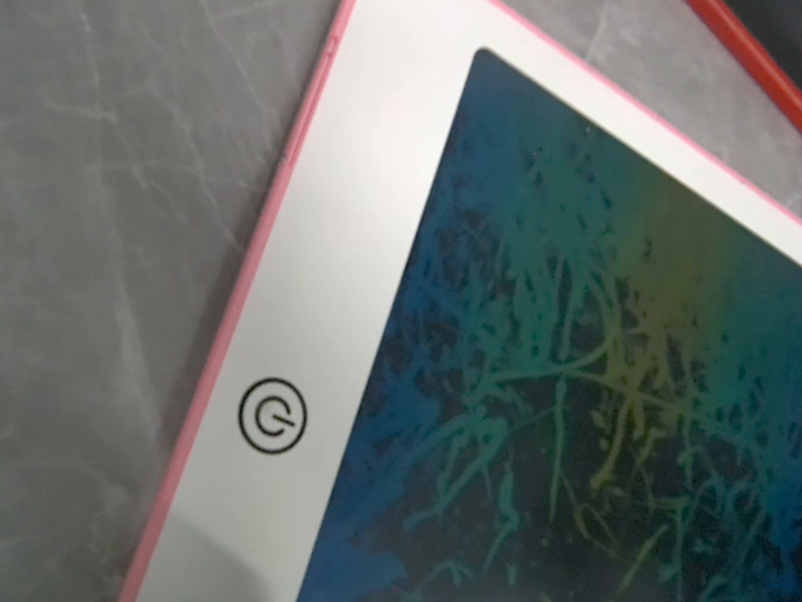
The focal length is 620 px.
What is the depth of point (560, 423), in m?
0.132
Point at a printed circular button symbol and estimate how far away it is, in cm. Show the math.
Position in the image: (269, 415)
Opposite edges: (272, 378), (272, 453)
Apparent size = 453 - 378 = 75 px
Real size: about 1.3 cm
Distance from the camera = focal length * real size / apparent size = 620 * 1.3 / 75 = 10.7 cm
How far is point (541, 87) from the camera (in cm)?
13.5
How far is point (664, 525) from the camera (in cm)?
14.0
